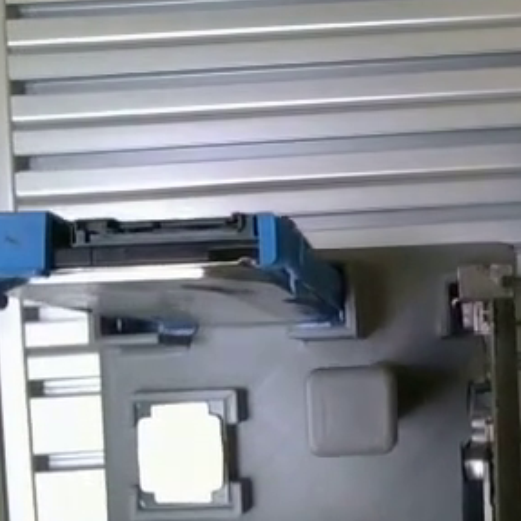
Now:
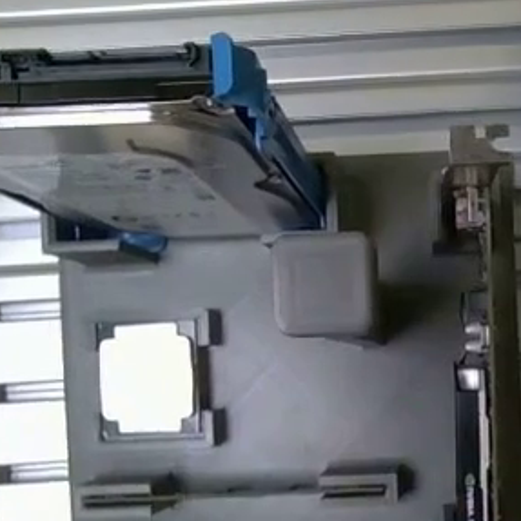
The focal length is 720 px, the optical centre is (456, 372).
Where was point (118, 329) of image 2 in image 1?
[155, 408]
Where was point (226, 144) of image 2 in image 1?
[264, 285]
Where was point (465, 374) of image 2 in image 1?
[471, 465]
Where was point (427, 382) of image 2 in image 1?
[437, 457]
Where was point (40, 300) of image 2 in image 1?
[82, 377]
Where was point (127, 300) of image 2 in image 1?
[162, 380]
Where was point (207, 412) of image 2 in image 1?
[236, 484]
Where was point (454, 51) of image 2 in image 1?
[461, 150]
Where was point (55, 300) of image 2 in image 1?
[95, 377]
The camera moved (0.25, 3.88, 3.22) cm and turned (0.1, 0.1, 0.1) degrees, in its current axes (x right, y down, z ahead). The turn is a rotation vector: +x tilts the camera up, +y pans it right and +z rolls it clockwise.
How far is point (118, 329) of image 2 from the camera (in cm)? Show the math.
In image 1: (155, 408)
Lens distortion: small
Corrected for the turn = (155, 408) rotated by (-0.1, -0.1, -0.1) degrees = (154, 410)
Disparity in y = 410 - 329 = 81 px
Pixels from centre = 410 - 372 = 38 px
Depth = (focal length · move down - pixels from centre · move ahead) / disparity = (720 · 3.88 - 38 · 3.22) / 81 = (2793.6 - 122.36) / 81 = 2671.24 / 81 = 33.0 cm
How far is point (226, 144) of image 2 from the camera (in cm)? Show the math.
In image 1: (264, 285)
Lens distortion: small
Corrected for the turn = (264, 285) rotated by (-0.1, -0.1, -0.1) degrees = (263, 287)
Disparity in y = 287 - 144 = 143 px
Pixels from centre = 287 - 372 = -85 px
Depth = (focal length · move down - pixels from centre · move ahead) / disparity = (720 · 3.88 - (-85) · 3.22) / 143 = (2793.6 - (-273.7)) / 143 = 3067.3 / 143 = 21.4 cm
